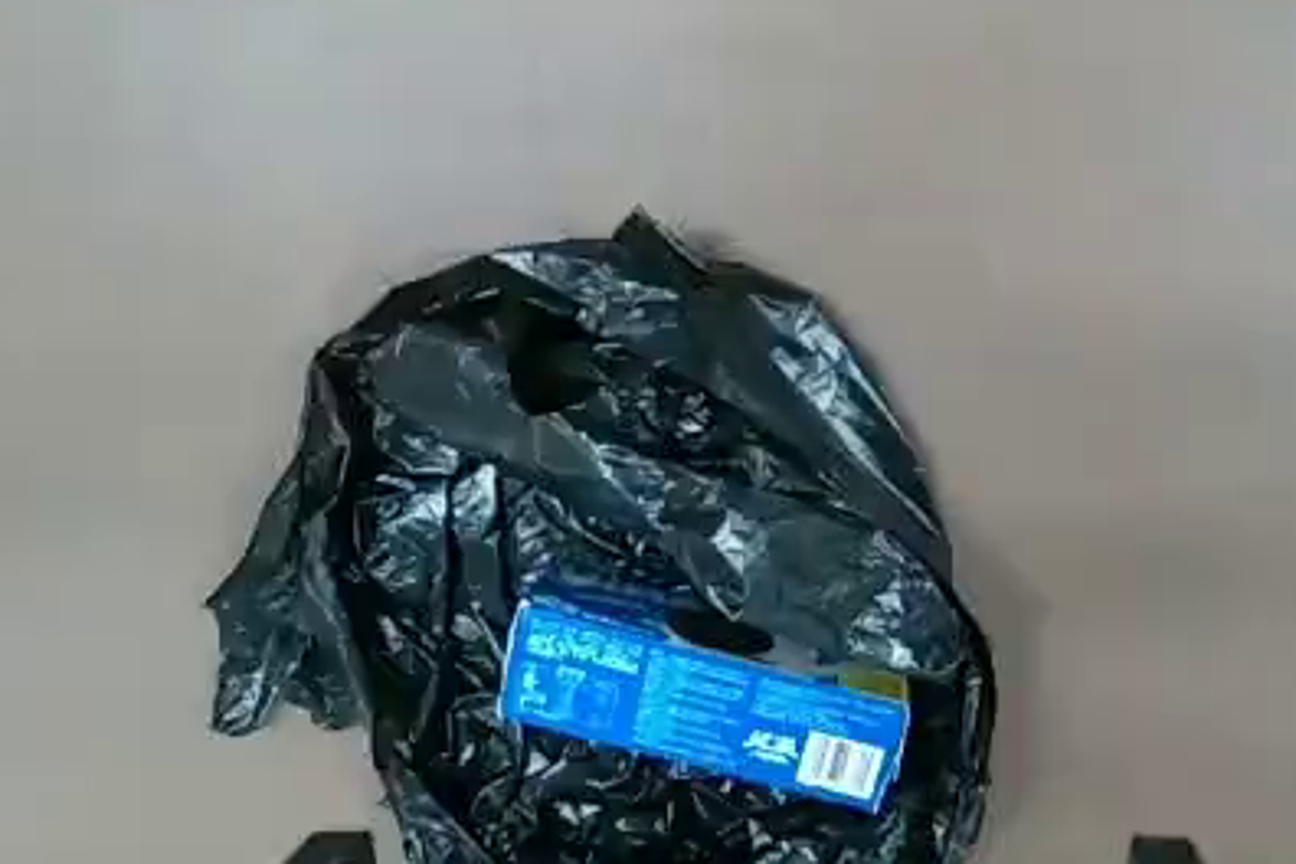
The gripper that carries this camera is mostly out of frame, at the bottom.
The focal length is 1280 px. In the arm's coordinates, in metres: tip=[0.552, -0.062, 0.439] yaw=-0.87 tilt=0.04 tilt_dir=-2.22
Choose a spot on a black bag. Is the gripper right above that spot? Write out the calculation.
Black bag: pixel (630, 410)
Where the gripper would land: (814, 414)
Offset right in the picture: about -0.072 m
Offset up in the picture: about 0.005 m
Picture right, in the arm's axes = (cos(yaw), sin(yaw)) = (cos(-0.87), sin(-0.87)) = (0.645, -0.764)
Picture up, in the arm's axes = (-sin(yaw), cos(yaw)) = (0.764, 0.645)
Move = offset right * picture right + offset up * picture up = -0.072 * (0.645, -0.764) + 0.005 * (0.764, 0.645) = (-0.043, 0.058) m
Goal = tip + move = (0.552, -0.062) + (-0.043, 0.058) = (0.509, -0.004) m
Distance to move = sqrt((-0.043)^2 + 0.058^2) = 0.072 m
Lined up (within 0.02 m)? 0.072 >= 0.02, so no
